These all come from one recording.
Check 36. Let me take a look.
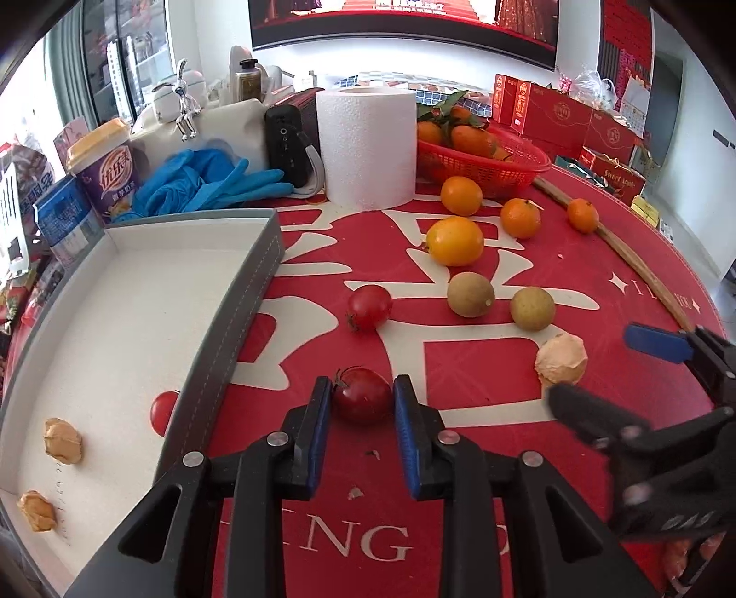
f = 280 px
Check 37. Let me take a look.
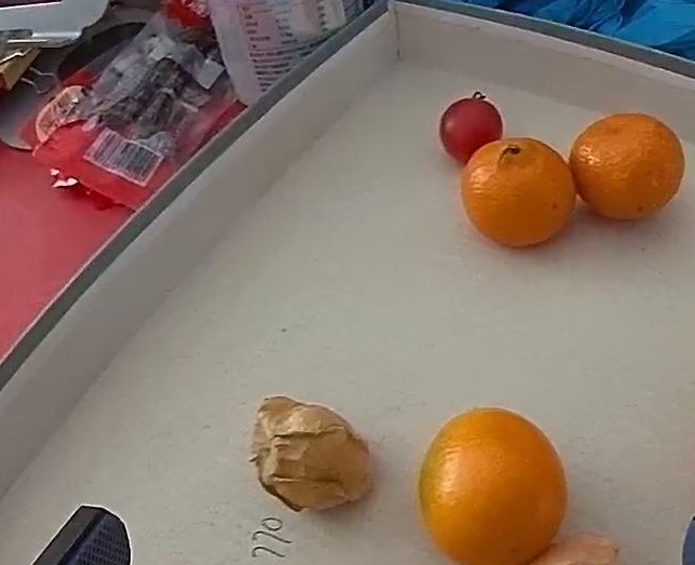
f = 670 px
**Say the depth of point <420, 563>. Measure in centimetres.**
approximately 15.1 centimeters

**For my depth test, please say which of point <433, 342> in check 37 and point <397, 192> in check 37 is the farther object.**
point <397, 192> in check 37

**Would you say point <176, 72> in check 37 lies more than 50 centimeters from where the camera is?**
no

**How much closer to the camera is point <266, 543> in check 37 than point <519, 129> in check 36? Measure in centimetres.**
84.9 centimeters

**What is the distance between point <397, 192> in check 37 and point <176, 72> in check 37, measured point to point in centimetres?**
approximately 12.9 centimeters

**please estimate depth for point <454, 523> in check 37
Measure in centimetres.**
approximately 13.0 centimeters

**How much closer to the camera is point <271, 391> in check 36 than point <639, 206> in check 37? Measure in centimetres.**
6.2 centimeters

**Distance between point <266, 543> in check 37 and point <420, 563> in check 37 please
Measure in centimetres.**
approximately 4.0 centimeters

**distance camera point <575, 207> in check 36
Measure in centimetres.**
approximately 20.5 centimeters

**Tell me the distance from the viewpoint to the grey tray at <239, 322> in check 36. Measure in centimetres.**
approximately 14.2 centimeters

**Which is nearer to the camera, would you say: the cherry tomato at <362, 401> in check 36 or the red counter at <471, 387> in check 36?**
the cherry tomato

